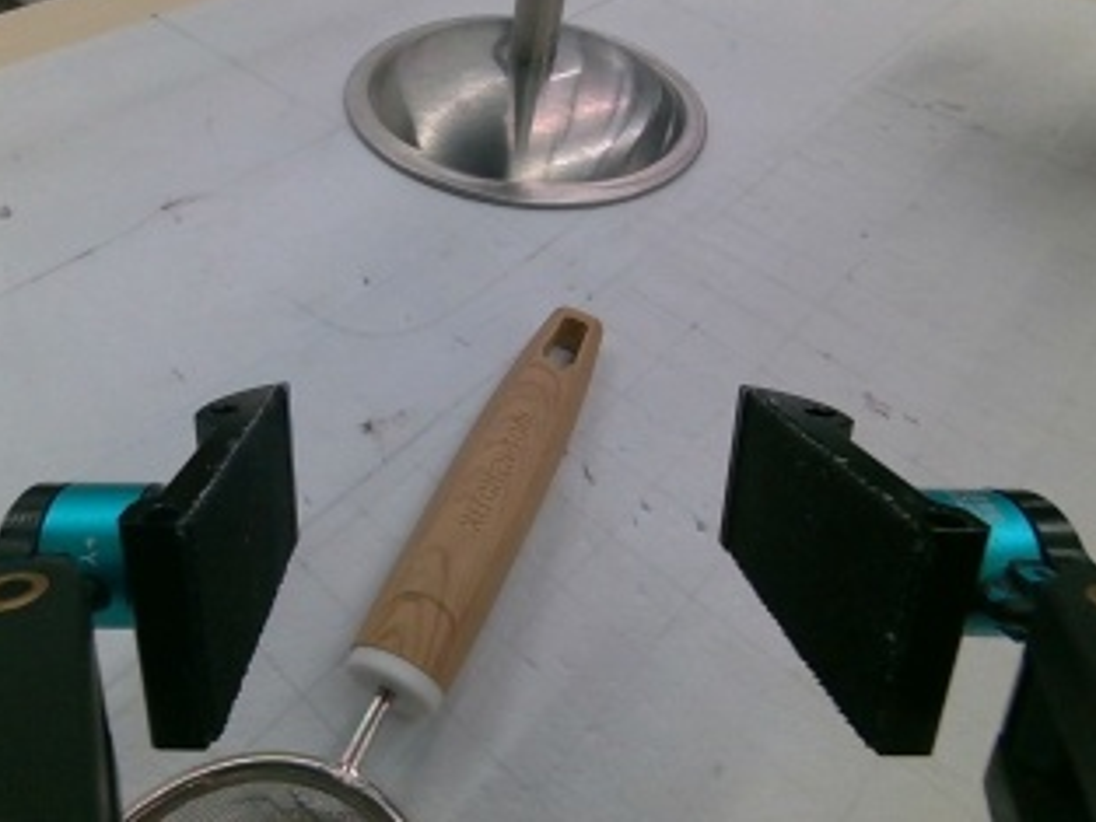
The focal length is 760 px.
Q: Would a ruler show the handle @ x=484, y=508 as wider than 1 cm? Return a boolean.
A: true
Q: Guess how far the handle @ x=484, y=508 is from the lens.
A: 171 mm
